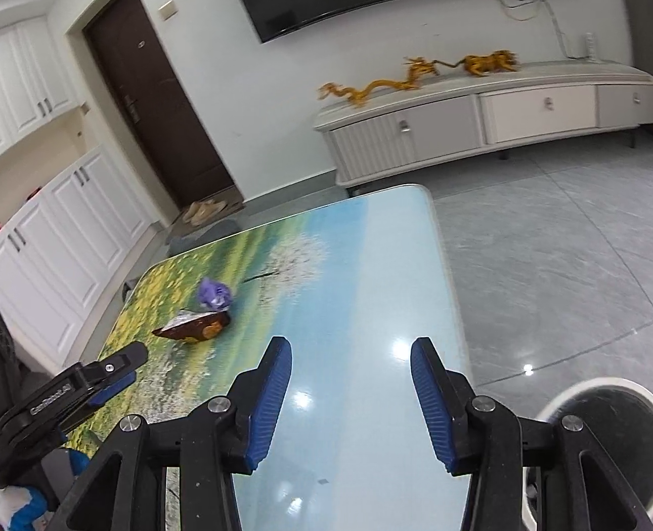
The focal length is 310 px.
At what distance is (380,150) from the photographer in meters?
1.147

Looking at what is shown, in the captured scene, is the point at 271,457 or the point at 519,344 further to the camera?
the point at 519,344

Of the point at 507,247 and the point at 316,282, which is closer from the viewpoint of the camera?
the point at 316,282

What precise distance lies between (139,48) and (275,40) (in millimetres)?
1421

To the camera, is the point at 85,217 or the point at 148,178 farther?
the point at 148,178

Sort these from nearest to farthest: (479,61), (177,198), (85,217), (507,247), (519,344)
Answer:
(519,344), (507,247), (479,61), (85,217), (177,198)

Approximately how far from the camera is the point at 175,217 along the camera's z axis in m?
2.439

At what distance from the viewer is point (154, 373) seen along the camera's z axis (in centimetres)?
35.2

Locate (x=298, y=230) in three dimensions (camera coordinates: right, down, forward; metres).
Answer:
(-0.041, -0.051, 0.452)

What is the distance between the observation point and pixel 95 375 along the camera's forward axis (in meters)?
0.159

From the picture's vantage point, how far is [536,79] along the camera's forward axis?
847 millimetres

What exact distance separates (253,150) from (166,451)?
161.6 cm

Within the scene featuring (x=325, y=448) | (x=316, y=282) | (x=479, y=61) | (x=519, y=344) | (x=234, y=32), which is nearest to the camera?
(x=325, y=448)

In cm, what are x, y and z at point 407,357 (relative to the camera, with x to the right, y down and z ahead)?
(6.5, 7.5, 23.9)

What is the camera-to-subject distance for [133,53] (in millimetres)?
1610

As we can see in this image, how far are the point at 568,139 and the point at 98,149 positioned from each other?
3106 mm

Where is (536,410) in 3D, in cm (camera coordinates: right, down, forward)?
(44.3, 31.3, 50.0)

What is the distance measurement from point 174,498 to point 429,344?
0.286 metres

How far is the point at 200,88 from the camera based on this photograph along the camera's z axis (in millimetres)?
1284

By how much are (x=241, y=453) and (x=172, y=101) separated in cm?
250.5

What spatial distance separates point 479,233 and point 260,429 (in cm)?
103.5

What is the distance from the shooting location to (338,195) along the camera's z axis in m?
1.509

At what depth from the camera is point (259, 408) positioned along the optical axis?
8.0 centimetres
